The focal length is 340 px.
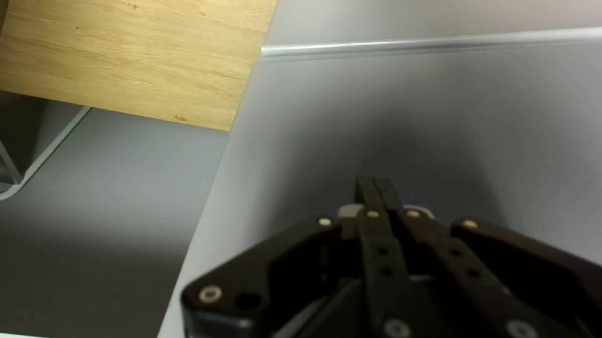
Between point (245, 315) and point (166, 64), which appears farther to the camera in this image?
point (166, 64)

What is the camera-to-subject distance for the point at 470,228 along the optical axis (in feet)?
0.383

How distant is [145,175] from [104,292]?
365 mm

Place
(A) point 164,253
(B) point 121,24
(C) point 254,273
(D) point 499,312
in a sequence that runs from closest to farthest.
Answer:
(D) point 499,312 < (C) point 254,273 < (B) point 121,24 < (A) point 164,253

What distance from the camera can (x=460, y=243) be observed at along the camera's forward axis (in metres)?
0.102

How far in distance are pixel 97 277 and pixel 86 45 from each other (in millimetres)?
585

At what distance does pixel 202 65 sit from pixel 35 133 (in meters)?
0.778

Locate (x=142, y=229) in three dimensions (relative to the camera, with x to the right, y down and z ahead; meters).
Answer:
(-0.465, 0.171, 1.001)

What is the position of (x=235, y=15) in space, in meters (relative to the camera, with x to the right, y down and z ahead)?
(-0.125, -0.287, 0.638)

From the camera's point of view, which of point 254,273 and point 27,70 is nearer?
point 254,273

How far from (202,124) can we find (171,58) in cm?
17.0

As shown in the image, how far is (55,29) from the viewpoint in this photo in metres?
0.666

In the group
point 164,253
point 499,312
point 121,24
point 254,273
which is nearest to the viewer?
point 499,312

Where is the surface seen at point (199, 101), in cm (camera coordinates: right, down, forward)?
(-23.2, -15.5, 77.5)

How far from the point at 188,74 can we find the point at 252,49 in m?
0.153

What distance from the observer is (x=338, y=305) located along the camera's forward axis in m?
0.086

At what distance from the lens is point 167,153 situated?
1.162 m

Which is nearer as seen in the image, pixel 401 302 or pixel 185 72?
pixel 401 302

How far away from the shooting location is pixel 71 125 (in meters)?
1.158

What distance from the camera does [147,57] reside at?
0.706 m

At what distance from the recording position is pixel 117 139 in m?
1.163

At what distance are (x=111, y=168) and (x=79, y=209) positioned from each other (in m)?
0.156

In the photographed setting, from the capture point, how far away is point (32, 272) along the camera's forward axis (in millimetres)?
896
